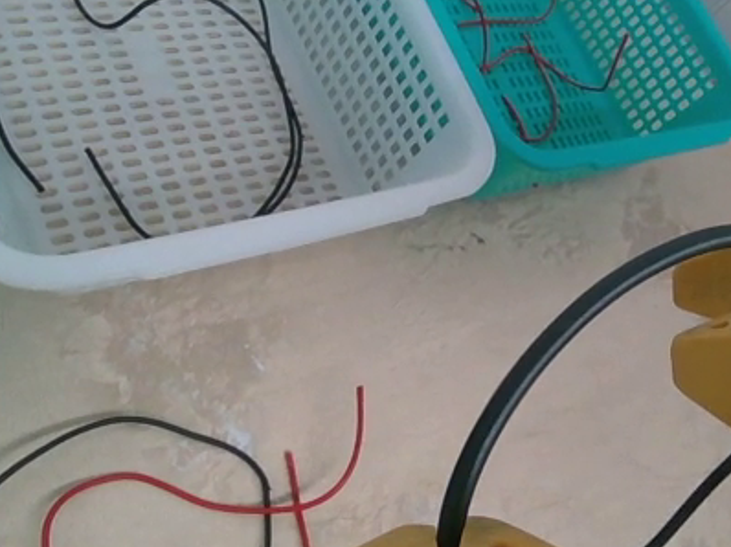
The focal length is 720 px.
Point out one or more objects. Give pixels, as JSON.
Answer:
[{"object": "black cable", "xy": [594, 300]}]

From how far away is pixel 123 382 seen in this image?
37.6cm

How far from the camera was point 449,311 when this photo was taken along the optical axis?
46.4cm

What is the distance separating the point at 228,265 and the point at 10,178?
0.12m

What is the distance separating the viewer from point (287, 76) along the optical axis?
1.612ft

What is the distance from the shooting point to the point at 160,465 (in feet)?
1.20

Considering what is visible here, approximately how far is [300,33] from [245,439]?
0.896 feet

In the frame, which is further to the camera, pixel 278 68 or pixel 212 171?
pixel 278 68

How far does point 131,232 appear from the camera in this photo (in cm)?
40.6

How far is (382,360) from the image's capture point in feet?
1.42

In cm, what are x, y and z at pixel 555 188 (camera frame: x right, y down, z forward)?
(14.8, -6.6, 54.8)

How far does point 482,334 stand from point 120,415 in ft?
0.73

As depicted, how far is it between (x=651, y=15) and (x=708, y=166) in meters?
0.15

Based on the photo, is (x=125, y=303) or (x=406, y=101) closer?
(x=125, y=303)

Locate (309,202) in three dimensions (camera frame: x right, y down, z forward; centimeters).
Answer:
(-3.4, -4.4, 45.4)

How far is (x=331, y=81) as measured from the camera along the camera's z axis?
1.566 feet

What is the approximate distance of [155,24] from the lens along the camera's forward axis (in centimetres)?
47.2

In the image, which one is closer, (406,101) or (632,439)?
(406,101)
